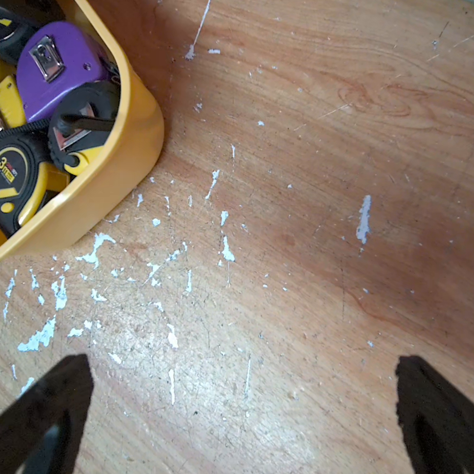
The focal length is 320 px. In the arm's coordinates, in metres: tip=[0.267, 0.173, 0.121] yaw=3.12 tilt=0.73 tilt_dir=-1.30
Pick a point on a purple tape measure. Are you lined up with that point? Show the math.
Purple tape measure: at (64, 60)
Spot straight below the gripper: (293, 322)
Gap right in the picture ~ -0.145 m
Gap up in the picture ~ 0.157 m
Picture right, in the arm's axes = (cos(yaw), sin(yaw)) = (cos(3.12), sin(3.12)) = (-1.000, 0.022)
Picture up, in the arm's axes = (-sin(yaw), cos(yaw)) = (-0.022, -1.000)
Move = gap right * picture right + gap up * picture up = -0.145 * (-1.000, 0.022) + 0.157 * (-0.022, -1.000) = (0.142, -0.160) m
New position = tip + move = (0.267, 0.173) + (0.142, -0.160) = (0.409, 0.013) m
Length of the move = sqrt(0.142**2 + (-0.160)**2) = 0.214 m
Lined up (within 0.02 m)? 0.214 >= 0.02, so no
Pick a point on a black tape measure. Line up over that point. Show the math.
Black tape measure: at (19, 176)
Spot straight below the gripper: (293, 322)
Gap right in the picture ~ -0.178 m
Gap up in the picture ~ 0.085 m
Picture right, in the arm's axes = (cos(yaw), sin(yaw)) = (cos(3.12), sin(3.12)) = (-1.000, 0.022)
Picture up, in the arm's axes = (-sin(yaw), cos(yaw)) = (-0.022, -1.000)
Move = gap right * picture right + gap up * picture up = -0.178 * (-1.000, 0.022) + 0.085 * (-0.022, -1.000) = (0.176, -0.089) m
New position = tip + move = (0.267, 0.173) + (0.176, -0.089) = (0.443, 0.084) m
Length of the move = sqrt(0.176**2 + (-0.089)**2) = 0.197 m
Lined up before moving (within 0.02 m)? 0.197 >= 0.02, so no
